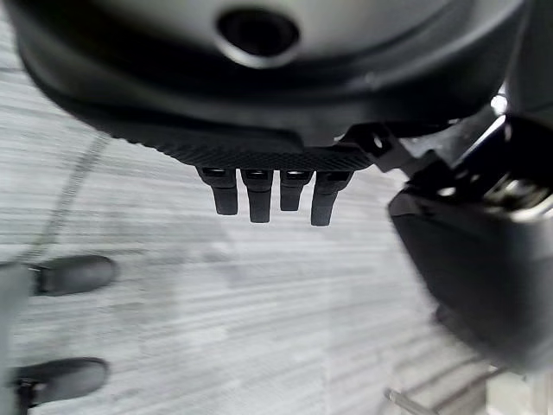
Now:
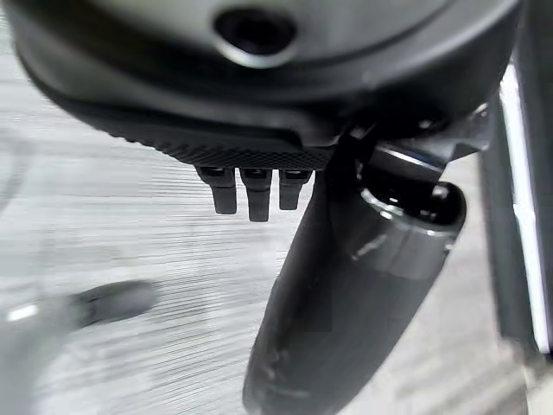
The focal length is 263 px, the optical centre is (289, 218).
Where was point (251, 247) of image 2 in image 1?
[287, 232]
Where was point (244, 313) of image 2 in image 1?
[279, 286]
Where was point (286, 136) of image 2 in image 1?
on the gripper
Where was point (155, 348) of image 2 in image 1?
[214, 311]
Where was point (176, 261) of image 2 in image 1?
[232, 239]
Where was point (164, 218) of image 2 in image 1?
hidden
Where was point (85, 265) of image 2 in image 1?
[164, 237]
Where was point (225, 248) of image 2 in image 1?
[268, 231]
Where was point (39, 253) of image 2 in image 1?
[129, 224]
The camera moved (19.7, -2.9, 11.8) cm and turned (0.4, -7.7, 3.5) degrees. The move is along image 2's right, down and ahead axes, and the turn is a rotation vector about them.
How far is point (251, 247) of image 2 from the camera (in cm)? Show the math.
Same point in image 1: (287, 232)
Lens distortion: small
Corrected for the turn = (287, 232) rotated by (-0.4, 7.7, -3.5) degrees = (323, 233)
Disparity in x = 323 - 251 = 72 px
Pixels from centre = 323 - 289 = 34 px
Depth = (focal length × move right - pixels from centre × move ahead) / disparity = (263 × 19.7 - 34 × 11.8) / 72 = (5181.1 - 401.2) / 72 = 4779.9 / 72 = 66.4 cm
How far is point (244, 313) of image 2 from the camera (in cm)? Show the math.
Same point in image 1: (279, 286)
Lens distortion: small
Corrected for the turn = (279, 286) rotated by (-0.4, 7.7, -3.5) degrees = (319, 288)
Disparity in x = 319 - 244 = 75 px
Pixels from centre = 319 - 289 = 30 px
Depth = (focal length × move right - pixels from centre × move ahead) / disparity = (263 × 19.7 - 30 × 11.8) / 75 = (5181.1 - 354) / 75 = 4827.1 / 75 = 64.4 cm
